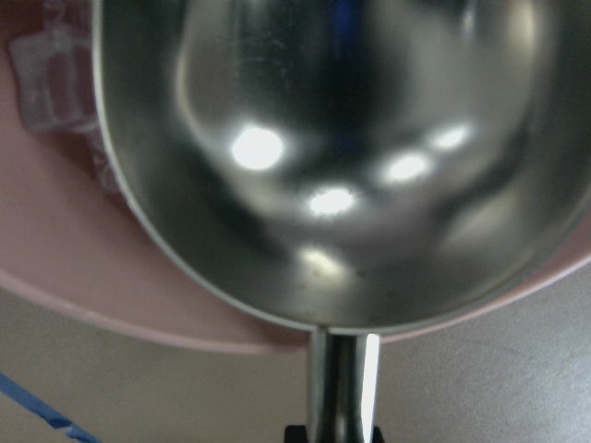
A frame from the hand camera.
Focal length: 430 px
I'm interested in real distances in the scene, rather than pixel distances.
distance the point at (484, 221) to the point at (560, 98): 32 millimetres
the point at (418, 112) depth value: 112 millimetres
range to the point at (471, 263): 102 millimetres
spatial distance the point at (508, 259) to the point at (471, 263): 8 millimetres
